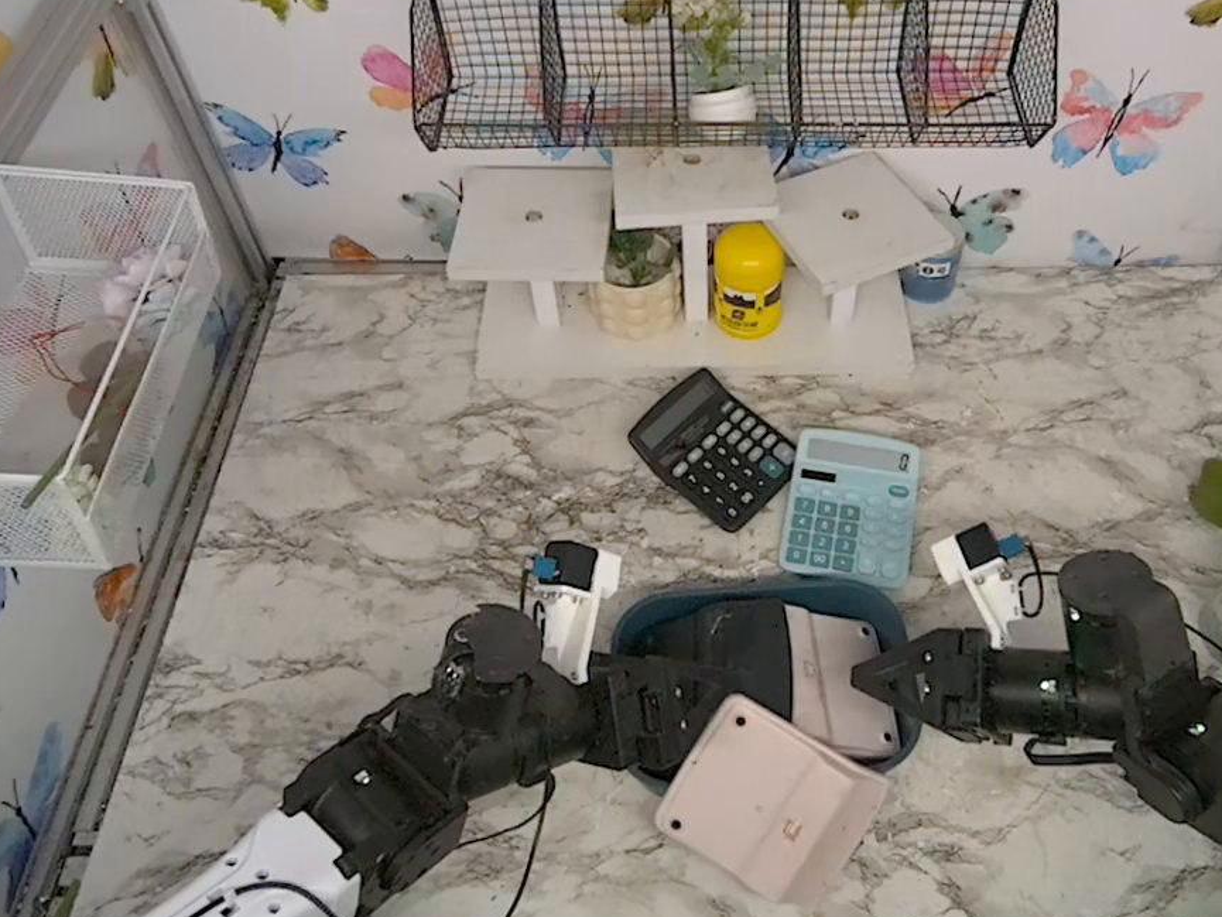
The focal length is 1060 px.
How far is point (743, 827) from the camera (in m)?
0.78
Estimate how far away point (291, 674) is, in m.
0.93
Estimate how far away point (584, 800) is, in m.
0.86
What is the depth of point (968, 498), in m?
1.04
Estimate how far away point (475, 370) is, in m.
1.13
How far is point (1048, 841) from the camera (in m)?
0.84
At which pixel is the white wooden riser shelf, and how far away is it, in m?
(536, 304), 1.140 m
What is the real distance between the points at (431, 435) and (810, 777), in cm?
52.8
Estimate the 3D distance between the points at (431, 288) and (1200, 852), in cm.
92.8
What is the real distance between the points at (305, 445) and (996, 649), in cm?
71.2
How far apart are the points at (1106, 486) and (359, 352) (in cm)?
79.5
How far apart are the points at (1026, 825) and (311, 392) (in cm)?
80.3
